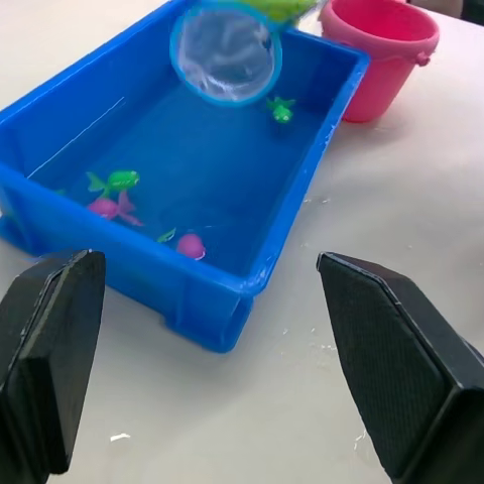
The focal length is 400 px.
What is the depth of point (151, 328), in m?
0.23
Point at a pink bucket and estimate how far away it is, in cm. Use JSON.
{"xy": [399, 47], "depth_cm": 34.7}
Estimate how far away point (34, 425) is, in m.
0.06
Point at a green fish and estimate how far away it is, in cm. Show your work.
Position in the image: (122, 180)
Edge pixels: (89, 185), (137, 182)
Size in the image = √((137 − 89)² + (185 − 182)²) = 48 px
Real size ≈ 3.3 cm
Distance = focal length × real size ÷ size in the image = 400 × 3.3 ÷ 48 = 27.5 cm
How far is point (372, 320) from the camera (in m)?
0.07
